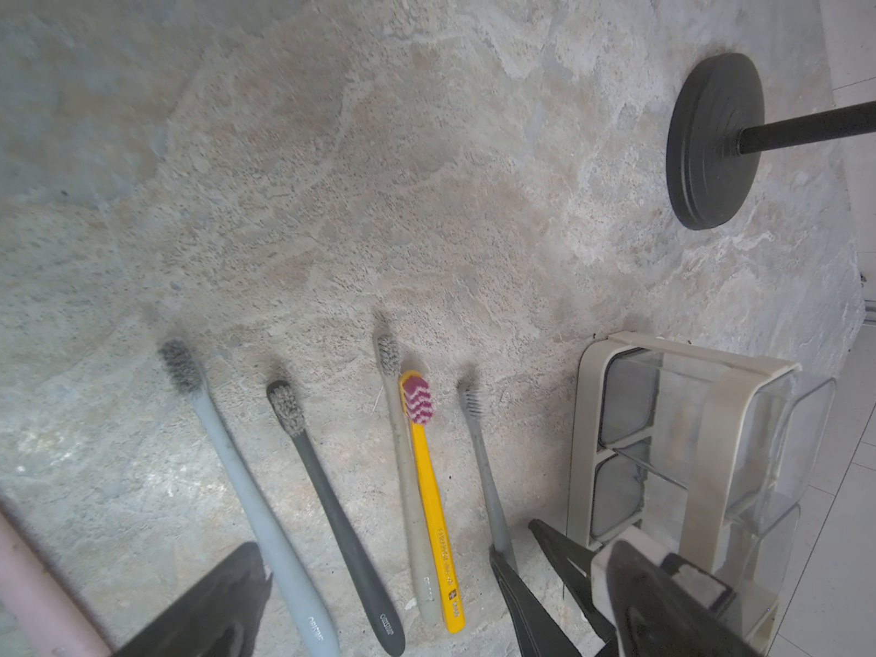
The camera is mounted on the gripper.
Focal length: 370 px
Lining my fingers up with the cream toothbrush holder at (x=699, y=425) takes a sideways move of 14.2 cm to the right.
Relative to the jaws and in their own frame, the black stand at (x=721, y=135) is 20.4 cm to the right, 9.5 cm up and 23.6 cm forward.
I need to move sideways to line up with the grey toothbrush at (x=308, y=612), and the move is 6.5 cm to the left.
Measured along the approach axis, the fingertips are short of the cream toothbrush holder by 9.7 cm.
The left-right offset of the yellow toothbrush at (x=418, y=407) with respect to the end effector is 1.0 cm to the left.
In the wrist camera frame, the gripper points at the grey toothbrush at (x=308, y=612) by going down.
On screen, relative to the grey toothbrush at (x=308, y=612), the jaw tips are higher.
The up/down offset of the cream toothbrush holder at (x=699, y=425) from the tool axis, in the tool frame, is 3.9 cm down.
